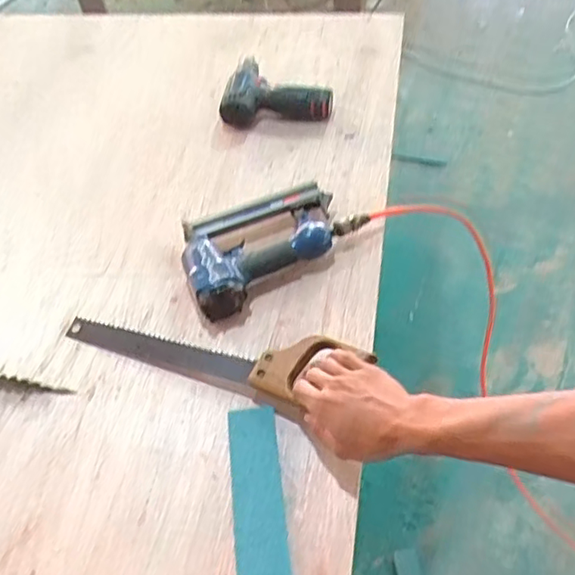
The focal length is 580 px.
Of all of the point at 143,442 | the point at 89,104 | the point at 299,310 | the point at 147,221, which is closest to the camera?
the point at 143,442

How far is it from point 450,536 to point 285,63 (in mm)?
1068

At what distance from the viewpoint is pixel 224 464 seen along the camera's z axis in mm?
608

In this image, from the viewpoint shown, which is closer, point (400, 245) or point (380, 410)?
point (380, 410)

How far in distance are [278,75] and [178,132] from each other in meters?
0.250

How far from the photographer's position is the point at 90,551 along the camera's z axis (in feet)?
1.853

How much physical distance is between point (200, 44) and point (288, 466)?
922mm

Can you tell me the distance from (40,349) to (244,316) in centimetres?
25.6

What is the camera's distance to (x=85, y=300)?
757 millimetres

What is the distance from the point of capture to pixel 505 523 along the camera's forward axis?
4.217ft

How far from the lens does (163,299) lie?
0.755 m

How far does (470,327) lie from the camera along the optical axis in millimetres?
1673

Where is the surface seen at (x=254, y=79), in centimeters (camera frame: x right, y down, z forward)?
(-5.8, -36.5, 101.2)

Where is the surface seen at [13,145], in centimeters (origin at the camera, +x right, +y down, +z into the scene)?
(-48.2, -24.9, 101.7)

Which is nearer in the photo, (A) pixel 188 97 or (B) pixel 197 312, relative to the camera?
(B) pixel 197 312

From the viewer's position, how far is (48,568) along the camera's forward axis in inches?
21.91

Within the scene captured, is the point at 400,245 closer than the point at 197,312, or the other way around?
the point at 197,312

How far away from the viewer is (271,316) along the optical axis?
72.1 centimetres

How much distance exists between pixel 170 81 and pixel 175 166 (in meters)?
0.267

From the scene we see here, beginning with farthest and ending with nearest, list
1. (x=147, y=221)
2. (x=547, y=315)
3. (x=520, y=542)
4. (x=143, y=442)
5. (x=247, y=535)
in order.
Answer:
1. (x=547, y=315)
2. (x=520, y=542)
3. (x=147, y=221)
4. (x=143, y=442)
5. (x=247, y=535)

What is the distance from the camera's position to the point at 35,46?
1174mm

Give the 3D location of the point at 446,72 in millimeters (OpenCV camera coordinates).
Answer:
(644, -870, 2338)

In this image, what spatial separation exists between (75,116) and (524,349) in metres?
1.258
